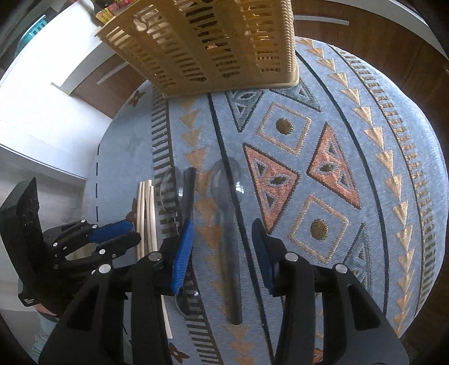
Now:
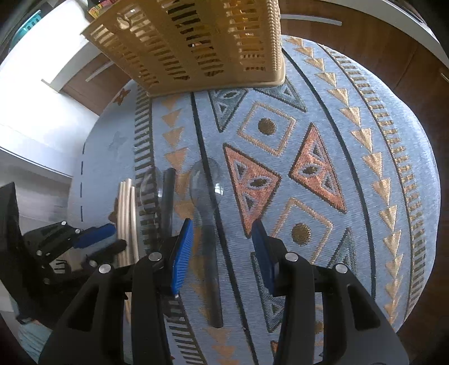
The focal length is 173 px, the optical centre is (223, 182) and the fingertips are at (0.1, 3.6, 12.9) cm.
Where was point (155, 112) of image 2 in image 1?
[172, 113]
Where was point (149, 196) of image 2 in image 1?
[169, 196]
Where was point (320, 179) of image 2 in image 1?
[336, 176]
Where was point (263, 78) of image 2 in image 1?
[279, 79]
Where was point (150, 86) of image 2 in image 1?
[167, 87]
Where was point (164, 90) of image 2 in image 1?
[181, 92]
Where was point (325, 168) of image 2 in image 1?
[341, 165]
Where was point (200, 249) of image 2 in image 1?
[222, 245]
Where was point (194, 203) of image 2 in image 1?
[215, 201]
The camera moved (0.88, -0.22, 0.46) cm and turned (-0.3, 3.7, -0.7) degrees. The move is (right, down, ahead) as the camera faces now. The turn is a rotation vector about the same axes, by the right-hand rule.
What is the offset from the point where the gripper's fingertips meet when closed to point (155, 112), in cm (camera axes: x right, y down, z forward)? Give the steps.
Match in image 1: (172, 113)
Lens distortion: too large to triangulate
Depth by eye ≈ 19.9 cm
Right of the camera ≈ -8.9 cm
Down from the camera ≈ -9.2 cm
Offset = (right, down, depth) - fingertips = (-8.9, -9.2, 19.9) - (0.1, 3.6, 12.9) = (-9.0, -12.8, 7.0) cm
Between the fingers? no
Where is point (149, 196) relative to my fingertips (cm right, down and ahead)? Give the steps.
Match in image 1: (169, 196)
Lens distortion: small
With the camera's turn undone = (169, 196) rotated by (0.3, -3.7, 0.7) degrees = (156, 195)
Disparity in x = 156 - 149 = 7 px, too small to triangulate
Depth by eye ≈ 17.5 cm
Right of the camera ≈ -8.1 cm
Down from the camera ≈ 1.6 cm
Offset = (right, down, depth) - fingertips = (-8.1, 1.6, 17.5) - (0.1, 3.6, 12.9) = (-8.2, -2.0, 4.6) cm
Between the fingers? no
